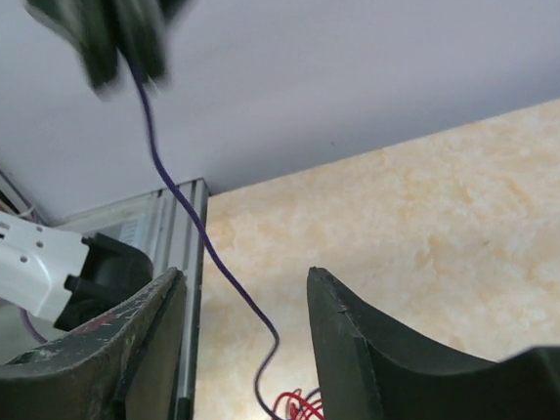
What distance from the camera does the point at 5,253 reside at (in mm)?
310

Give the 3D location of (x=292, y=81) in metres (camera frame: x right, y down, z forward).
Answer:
(0.017, -0.177, 0.589)

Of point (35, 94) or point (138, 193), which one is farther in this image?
point (138, 193)

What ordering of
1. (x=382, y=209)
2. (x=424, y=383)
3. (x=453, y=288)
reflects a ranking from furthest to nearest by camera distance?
1. (x=382, y=209)
2. (x=453, y=288)
3. (x=424, y=383)

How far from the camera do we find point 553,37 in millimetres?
581

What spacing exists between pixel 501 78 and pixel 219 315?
506 millimetres

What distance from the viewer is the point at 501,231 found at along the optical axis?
1.473 ft

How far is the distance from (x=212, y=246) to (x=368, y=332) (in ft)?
1.543

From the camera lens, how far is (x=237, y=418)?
0.375 m

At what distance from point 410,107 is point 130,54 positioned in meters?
0.605

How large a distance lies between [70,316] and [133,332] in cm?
29.0

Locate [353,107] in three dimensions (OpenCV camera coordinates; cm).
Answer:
(10.5, -14.8, 62.1)

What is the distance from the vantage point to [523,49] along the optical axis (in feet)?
1.926

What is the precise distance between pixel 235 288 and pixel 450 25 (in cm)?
43.3

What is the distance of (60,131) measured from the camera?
0.602 meters

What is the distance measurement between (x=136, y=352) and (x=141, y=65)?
0.180ft

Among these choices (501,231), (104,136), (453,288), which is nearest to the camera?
(453,288)

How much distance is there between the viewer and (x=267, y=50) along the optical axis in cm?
55.9

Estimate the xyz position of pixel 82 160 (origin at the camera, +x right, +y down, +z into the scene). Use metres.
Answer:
(-0.305, -0.076, 0.638)

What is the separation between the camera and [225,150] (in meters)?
0.650

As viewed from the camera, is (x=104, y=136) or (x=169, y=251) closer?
(x=169, y=251)

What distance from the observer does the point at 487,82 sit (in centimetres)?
61.1

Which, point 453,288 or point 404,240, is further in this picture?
point 404,240
